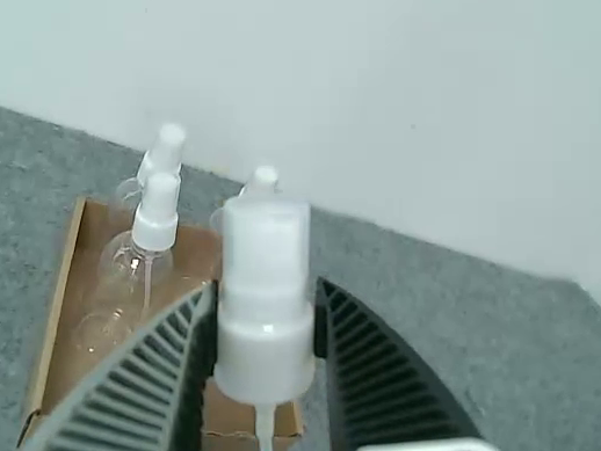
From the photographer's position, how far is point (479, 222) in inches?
27.12

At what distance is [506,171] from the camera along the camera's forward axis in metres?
0.63

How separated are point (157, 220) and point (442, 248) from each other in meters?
0.48

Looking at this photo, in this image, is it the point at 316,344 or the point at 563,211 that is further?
the point at 563,211

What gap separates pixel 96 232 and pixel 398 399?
1.255 ft

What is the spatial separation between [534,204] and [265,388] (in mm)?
627

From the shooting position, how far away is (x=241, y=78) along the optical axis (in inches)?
21.03

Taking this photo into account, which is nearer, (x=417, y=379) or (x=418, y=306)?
(x=417, y=379)

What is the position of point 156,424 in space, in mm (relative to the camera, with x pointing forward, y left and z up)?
(86, 24, -33)

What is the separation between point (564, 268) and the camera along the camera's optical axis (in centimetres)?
77.3

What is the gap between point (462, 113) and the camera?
573 mm

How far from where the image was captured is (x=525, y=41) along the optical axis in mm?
518

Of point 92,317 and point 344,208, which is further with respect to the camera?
point 344,208

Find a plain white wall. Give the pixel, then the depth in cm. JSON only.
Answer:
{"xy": [443, 96], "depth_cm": 55.9}

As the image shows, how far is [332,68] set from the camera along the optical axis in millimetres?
533

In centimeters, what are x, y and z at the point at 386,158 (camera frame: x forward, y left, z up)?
(61.3, -10.1, 7.8)

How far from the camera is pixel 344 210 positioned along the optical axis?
66.4 cm

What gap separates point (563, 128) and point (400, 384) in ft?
1.91
